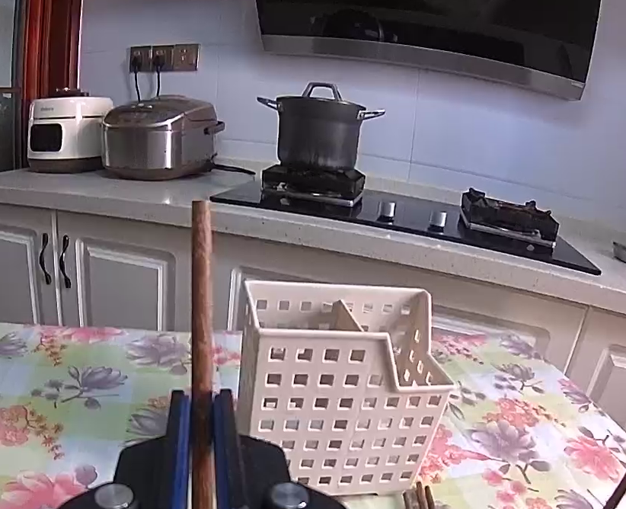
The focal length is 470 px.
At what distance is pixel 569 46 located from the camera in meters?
1.002

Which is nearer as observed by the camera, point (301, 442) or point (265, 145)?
point (301, 442)

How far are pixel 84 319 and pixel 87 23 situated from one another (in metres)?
1.117

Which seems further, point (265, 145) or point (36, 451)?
point (265, 145)

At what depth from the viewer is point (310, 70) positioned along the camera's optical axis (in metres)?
1.320

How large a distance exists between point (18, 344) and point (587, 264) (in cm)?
97.7

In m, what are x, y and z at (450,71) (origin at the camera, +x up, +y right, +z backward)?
(0.516, 0.413, -1.237)

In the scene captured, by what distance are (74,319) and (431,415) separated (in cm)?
96.4

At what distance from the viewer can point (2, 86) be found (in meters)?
1.294

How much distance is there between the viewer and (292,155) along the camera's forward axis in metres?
1.035

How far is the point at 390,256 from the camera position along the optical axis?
797mm

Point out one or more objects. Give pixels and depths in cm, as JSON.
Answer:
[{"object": "white slotted basket", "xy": [342, 390], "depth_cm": 29.4}, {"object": "flowered tablecloth", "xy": [22, 421], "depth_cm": 33.9}]

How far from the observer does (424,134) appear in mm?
1299

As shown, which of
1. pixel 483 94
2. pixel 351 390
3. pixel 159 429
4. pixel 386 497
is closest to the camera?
pixel 351 390

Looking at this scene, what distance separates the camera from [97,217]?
3.047 feet

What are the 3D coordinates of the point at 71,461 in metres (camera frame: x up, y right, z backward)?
(-0.166, -0.187, -0.313)

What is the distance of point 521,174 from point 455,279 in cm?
65.4

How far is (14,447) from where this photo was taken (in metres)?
0.307
